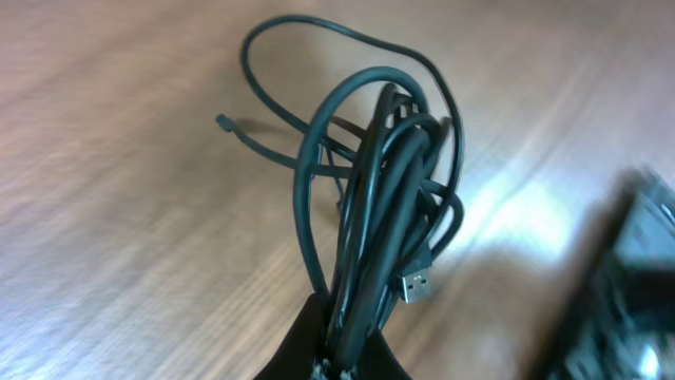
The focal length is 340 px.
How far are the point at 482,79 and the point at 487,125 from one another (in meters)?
0.048

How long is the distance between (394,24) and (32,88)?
28.1 cm

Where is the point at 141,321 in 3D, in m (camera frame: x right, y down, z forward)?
(-0.119, 0.079, 0.206)

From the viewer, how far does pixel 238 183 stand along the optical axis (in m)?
0.242

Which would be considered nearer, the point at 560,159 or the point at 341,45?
the point at 341,45

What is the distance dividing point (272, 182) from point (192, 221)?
0.198ft

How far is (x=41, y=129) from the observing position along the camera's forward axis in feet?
0.693

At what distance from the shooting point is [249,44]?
0.267m

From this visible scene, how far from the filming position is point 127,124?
227 mm

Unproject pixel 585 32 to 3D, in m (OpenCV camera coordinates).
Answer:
(0.296, -0.190, 0.404)

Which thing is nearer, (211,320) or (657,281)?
(211,320)

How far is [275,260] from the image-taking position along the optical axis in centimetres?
23.9

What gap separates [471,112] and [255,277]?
0.243 metres

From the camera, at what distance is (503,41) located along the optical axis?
1.168 feet

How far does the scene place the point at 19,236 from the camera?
0.197m

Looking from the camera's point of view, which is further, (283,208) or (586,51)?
(586,51)

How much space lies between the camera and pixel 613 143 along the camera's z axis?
0.378 metres

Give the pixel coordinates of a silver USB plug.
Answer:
(415,285)
